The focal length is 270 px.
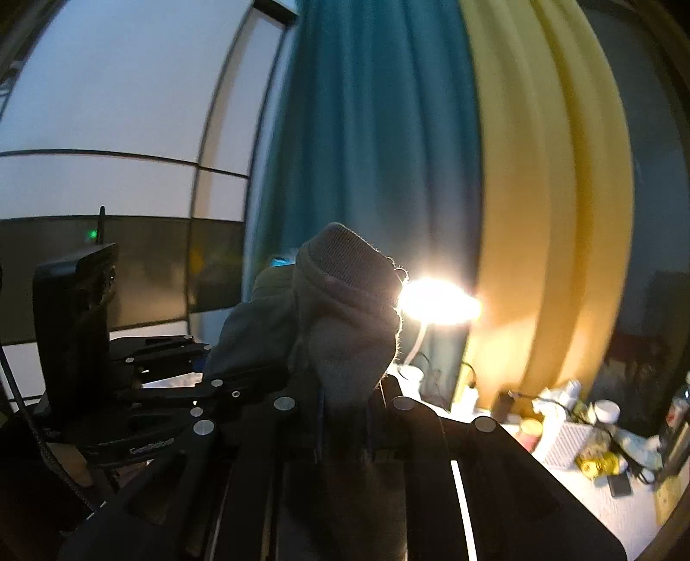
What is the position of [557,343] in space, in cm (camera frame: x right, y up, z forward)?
(46.4, -13.4, 42.0)

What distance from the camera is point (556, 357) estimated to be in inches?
16.57

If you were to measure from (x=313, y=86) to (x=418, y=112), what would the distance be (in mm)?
365

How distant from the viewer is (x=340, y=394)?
8.3cm

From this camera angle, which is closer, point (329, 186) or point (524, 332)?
point (524, 332)

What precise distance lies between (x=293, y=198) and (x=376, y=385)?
0.685 metres

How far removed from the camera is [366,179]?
0.595m

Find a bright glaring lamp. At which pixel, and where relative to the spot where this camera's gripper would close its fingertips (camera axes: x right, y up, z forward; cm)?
[440, 300], offset (16.9, 0.4, 30.7)

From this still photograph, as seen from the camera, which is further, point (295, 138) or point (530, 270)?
point (295, 138)

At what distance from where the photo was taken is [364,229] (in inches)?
24.46

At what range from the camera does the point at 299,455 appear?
0.203ft

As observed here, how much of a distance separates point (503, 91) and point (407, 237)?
40.3 centimetres

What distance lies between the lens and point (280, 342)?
13.3cm

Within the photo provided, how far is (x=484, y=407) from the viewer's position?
19.58 inches

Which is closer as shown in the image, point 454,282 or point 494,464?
point 494,464

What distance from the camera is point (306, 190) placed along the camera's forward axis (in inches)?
27.28

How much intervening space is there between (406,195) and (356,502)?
1.824 feet

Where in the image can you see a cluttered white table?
(613,501)

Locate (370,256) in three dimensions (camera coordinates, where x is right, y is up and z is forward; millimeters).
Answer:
(10, 9, 91)
